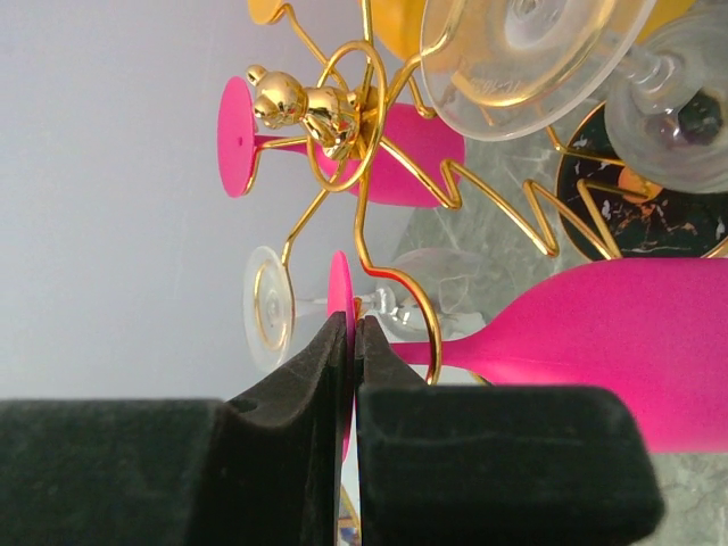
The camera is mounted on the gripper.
What's the distance from my viewpoint to the point at (598,344)? Measure in cm. Roughly is fine. 15
Along the viewing direction, how far away is the point at (653,196)? Measure in cm. Roughly is fine. 35
How far does the camera sit from the point at (204,115)? Measure in cm. Roughly is fine. 41
Which is at less depth: the point at (487,253) or the point at (670,191)? point at (670,191)
please estimate depth for the point at (672,267)
Measure in cm. Roughly is fine. 16
